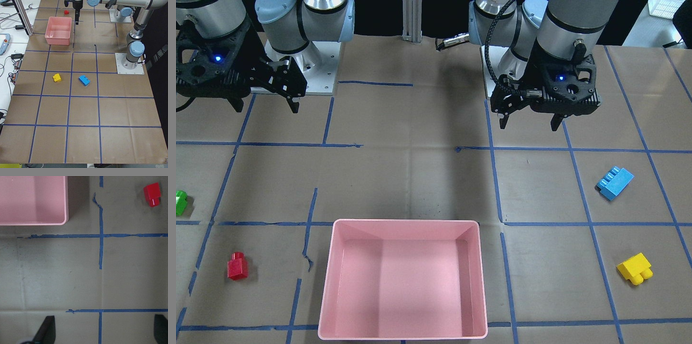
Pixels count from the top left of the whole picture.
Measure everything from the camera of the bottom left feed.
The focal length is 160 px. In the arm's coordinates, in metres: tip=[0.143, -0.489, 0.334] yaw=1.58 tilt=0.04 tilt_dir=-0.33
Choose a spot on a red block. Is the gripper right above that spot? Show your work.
Red block: at (152, 194)
Spot straight below the gripper: (97, 265)
Offset right in the image ≈ 0.147 m
Offset up in the image ≈ 0.195 m
Image right, in the arm's axes = (cos(yaw), sin(yaw)) = (cos(1.58), sin(1.58)) = (-0.009, 1.000)
Image up, in the arm's axes = (-sin(yaw), cos(yaw)) = (-1.000, -0.009)
Move = offset right * image right + offset up * image up = 0.147 * (-0.009, 1.000) + 0.195 * (-1.000, -0.009) = (-0.196, 0.145) m
Goal = tip + move = (0.143, -0.489) + (-0.196, 0.145) = (-0.053, -0.344) m
Length of the move = sqrt((-0.196)^2 + 0.145^2) = 0.244 m
Lined up (within 0.02 m)? 0.244 >= 0.02, so no
